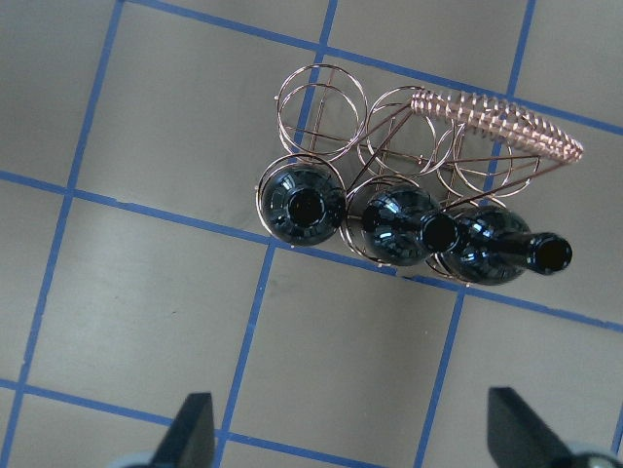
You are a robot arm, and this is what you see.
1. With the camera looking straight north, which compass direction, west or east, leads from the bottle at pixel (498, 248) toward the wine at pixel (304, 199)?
west
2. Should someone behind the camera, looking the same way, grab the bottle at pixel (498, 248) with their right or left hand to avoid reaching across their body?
right
